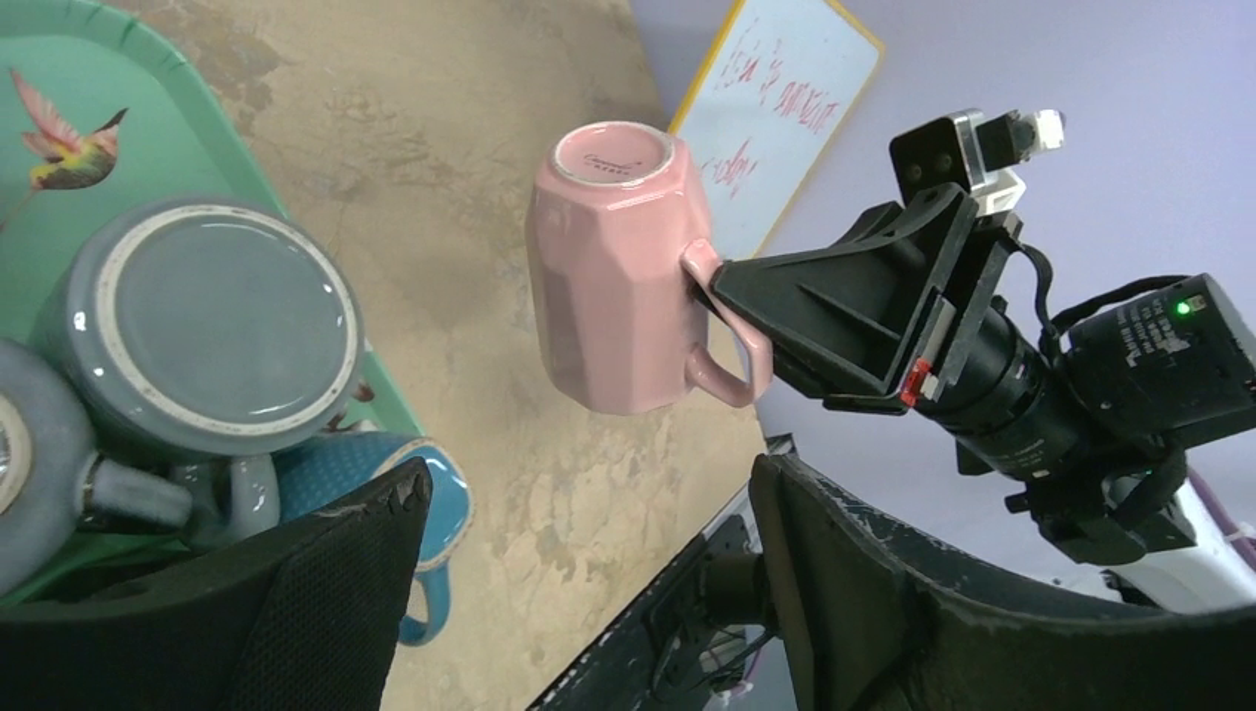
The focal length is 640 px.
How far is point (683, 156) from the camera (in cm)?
24.2
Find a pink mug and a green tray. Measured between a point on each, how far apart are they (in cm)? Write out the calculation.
Pink mug: at (621, 252), depth ≈ 23.6 cm
Green tray: at (89, 55), depth ≈ 29.2 cm
Offset in the image plane ≈ 26.7 cm
Depth offset = 29.2 − 23.6 = 5.6 cm
Distance = √(offset in the image plane² + depth offset²) = √(26.7² + 5.6²) = 27.3 cm
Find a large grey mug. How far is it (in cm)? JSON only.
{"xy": [197, 329], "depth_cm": 22.8}
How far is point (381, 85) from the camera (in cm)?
43.1
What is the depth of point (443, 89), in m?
0.479
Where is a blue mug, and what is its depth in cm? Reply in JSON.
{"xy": [342, 459], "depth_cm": 26.1}
